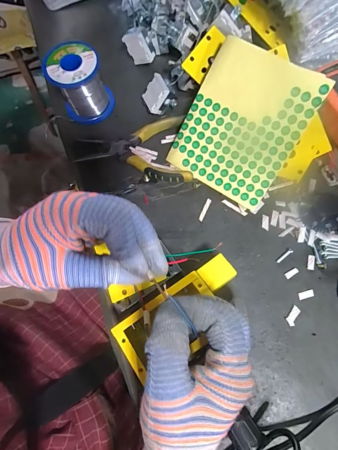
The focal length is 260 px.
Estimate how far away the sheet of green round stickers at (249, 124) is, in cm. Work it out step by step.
Endpoints: (291, 62), (224, 196)
Physical span ~ 17.2 cm
Span in pixels = sqrt((291 - 224)**2 + (196 - 62)**2) = 150 px
Distance from the camera = focal length * physical span / span in pixels = 260 * 17.2 / 150 = 29.8 cm
